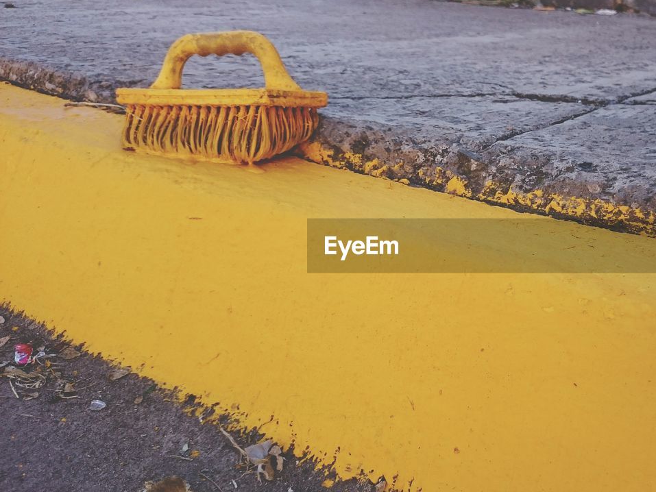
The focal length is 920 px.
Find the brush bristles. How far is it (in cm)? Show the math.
Pixel: (216, 129)
Endpoints: (124, 131), (313, 129)
Size in the image = sqrt((313 - 124)^2 + (131 - 129)^2) = 189 px
Real size: about 16.4 cm
Distance from the camera = focal length * real size / size in the image = 920 * 16.4 / 189 = 79.8 cm
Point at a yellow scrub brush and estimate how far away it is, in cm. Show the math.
Pixel: (219, 108)
Endpoints: (126, 112), (325, 101)
Size in the image = sqrt((325 - 126)^2 + (112 - 101)^2) = 199 px
Real size: about 17.1 cm
Distance from the camera = focal length * real size / size in the image = 920 * 17.1 / 199 = 79.1 cm
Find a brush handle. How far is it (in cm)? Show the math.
Pixel: (224, 48)
Endpoints: (166, 55), (282, 61)
Size in the image = sqrt((282 - 166)^2 + (61 - 55)^2) = 116 px
Real size: about 10.1 cm
Distance from the camera = focal length * real size / size in the image = 920 * 10.1 / 116 = 80.1 cm
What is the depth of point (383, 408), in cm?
67.6
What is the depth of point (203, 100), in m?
0.774
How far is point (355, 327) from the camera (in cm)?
69.1
